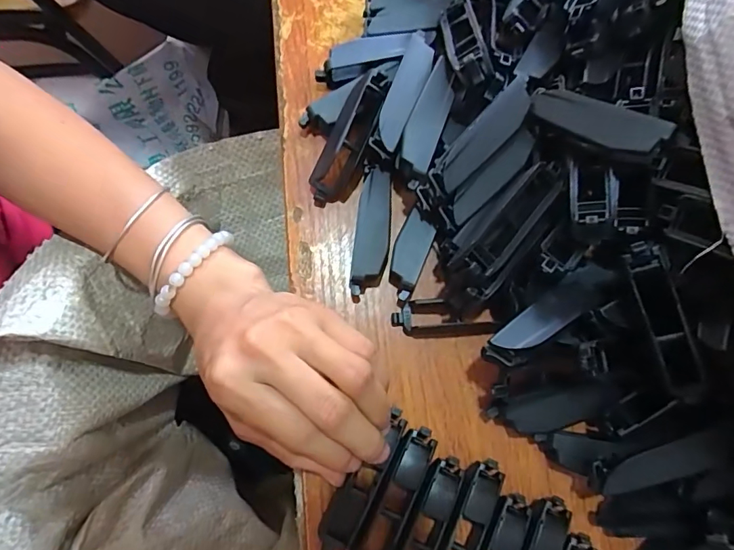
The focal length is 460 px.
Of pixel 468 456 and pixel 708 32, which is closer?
pixel 708 32

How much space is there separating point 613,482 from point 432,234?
148 millimetres

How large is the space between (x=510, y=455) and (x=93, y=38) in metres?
0.728

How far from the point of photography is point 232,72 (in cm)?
54.9

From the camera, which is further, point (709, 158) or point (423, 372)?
point (423, 372)

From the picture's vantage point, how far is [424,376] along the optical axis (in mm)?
255

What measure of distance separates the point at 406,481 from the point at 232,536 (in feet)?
0.714

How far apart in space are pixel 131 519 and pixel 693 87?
0.416 meters

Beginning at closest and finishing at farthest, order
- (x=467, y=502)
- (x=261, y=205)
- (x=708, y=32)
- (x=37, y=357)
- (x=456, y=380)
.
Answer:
(x=708, y=32) < (x=467, y=502) < (x=456, y=380) < (x=37, y=357) < (x=261, y=205)

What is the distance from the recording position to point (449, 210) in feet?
0.762

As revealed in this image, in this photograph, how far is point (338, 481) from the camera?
0.733ft

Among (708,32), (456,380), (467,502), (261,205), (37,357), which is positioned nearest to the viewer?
(708,32)

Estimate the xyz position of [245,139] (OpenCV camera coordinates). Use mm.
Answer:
(-98, -109, 371)

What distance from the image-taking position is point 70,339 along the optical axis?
27.4cm

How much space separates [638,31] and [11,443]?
412mm

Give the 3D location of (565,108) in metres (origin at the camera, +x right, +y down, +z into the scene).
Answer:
(0.096, -0.081, 0.223)

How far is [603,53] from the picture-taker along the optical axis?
23.7cm

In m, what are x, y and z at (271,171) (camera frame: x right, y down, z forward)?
(-0.081, -0.088, 0.394)

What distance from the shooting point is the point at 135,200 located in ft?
0.871

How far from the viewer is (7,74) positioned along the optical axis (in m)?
0.262

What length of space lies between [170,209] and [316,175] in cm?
9.6

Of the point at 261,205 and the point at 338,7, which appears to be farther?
the point at 261,205

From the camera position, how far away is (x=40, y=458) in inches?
11.02
